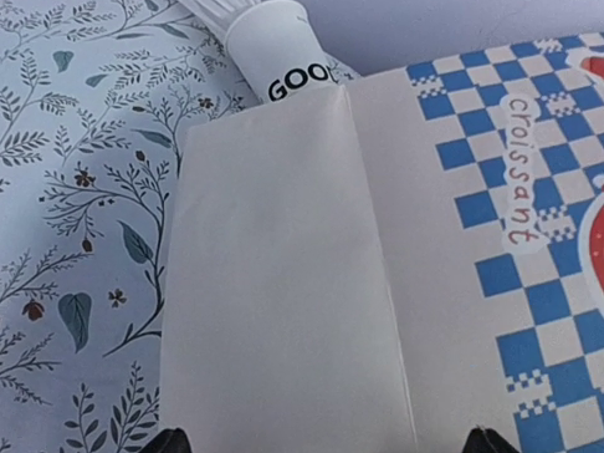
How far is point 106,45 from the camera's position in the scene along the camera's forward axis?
0.336m

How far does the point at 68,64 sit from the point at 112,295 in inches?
8.28

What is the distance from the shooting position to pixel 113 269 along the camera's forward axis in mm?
233

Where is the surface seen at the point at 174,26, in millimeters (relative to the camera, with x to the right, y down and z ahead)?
(-136, -209, 400)

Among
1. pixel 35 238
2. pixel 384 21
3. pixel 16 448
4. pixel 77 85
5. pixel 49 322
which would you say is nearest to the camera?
pixel 16 448

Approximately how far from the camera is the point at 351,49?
565 mm

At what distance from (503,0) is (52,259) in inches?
22.42

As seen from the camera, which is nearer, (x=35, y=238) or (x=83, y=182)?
(x=35, y=238)

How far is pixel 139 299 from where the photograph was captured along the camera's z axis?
232mm

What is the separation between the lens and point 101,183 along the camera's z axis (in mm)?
261

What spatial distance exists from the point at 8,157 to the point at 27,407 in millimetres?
161

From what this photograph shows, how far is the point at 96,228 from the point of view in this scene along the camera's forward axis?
0.794 ft

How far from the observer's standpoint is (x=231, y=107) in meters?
0.368

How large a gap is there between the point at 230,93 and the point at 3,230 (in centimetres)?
23.7

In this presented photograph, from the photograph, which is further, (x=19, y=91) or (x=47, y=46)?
(x=47, y=46)

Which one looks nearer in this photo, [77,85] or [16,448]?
[16,448]

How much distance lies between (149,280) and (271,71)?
20.4 centimetres

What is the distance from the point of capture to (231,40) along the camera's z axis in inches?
14.33

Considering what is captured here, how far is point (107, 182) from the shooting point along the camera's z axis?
26.3cm

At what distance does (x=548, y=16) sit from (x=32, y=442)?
0.668 meters

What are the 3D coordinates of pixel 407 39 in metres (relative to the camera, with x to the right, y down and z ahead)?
(0.142, -0.260, 0.535)

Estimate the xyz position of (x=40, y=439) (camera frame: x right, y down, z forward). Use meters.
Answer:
(-0.129, 0.102, 0.162)

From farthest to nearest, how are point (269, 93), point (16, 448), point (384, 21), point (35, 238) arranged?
point (384, 21) > point (269, 93) > point (35, 238) > point (16, 448)
